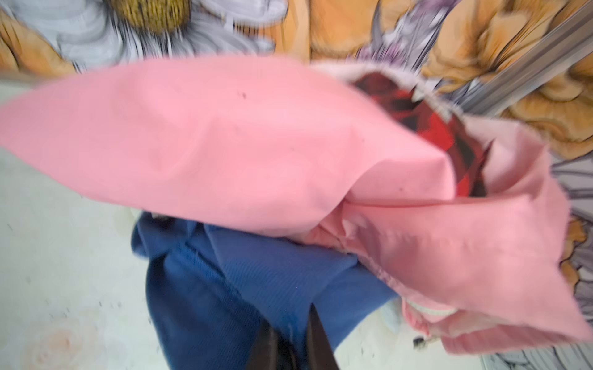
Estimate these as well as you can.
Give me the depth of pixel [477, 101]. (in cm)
39.6 centimetres or so.
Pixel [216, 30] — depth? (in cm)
That's 28.8 centimetres.
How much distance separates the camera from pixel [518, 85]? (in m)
I'd estimate 0.349 metres.
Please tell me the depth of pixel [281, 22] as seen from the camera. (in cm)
Estimated at 28.0 centimetres.
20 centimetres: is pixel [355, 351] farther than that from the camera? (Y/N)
Y
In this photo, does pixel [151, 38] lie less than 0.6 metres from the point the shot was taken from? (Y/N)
Y
